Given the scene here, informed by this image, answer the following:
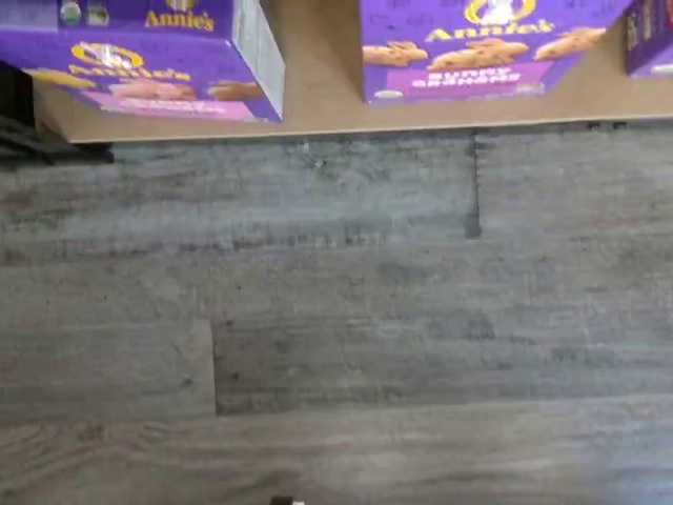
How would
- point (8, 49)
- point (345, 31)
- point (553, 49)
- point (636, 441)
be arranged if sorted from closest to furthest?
point (8, 49), point (553, 49), point (345, 31), point (636, 441)

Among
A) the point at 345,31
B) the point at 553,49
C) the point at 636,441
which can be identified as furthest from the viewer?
the point at 636,441

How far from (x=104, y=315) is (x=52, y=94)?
0.19 metres

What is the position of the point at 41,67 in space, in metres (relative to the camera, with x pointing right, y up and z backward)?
(-0.169, 0.109, -0.355)

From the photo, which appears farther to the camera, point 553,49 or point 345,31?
point 345,31

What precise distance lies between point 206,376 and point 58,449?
0.483 feet

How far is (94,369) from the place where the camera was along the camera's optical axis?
56.6 centimetres

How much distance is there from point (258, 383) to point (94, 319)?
15.7 centimetres

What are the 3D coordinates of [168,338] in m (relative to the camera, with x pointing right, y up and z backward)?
(-0.157, -0.066, -0.563)

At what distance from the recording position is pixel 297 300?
0.56 meters

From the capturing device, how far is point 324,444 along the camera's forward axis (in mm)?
555

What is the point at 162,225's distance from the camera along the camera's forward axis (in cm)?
56.6

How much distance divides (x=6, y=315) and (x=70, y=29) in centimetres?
36.1

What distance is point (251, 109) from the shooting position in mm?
438

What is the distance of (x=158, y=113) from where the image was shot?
0.46 metres

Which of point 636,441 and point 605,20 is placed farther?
point 636,441

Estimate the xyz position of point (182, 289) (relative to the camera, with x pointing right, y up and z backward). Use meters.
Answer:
(-0.145, -0.023, -0.564)

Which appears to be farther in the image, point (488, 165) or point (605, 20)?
point (488, 165)

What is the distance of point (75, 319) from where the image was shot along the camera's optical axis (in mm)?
567

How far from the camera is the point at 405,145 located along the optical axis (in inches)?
22.01

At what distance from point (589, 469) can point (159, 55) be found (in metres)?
0.47

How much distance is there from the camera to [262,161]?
1.850 feet

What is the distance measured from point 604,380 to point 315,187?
0.980ft
